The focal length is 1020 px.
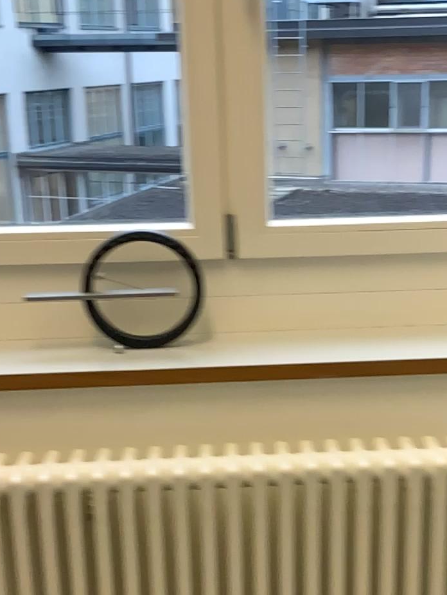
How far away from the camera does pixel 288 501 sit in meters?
1.77

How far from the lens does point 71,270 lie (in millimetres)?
2037

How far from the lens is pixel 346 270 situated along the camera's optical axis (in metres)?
2.04

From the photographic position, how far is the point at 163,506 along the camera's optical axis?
70.0 inches

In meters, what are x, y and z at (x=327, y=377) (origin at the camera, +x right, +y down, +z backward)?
(0.20, 0.15, -1.92)

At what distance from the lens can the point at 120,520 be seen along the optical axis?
1769mm

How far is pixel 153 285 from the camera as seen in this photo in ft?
6.60

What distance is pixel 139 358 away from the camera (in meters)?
1.92

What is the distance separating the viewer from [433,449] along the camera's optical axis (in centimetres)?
186

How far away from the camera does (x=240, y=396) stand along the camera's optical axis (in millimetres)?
1910
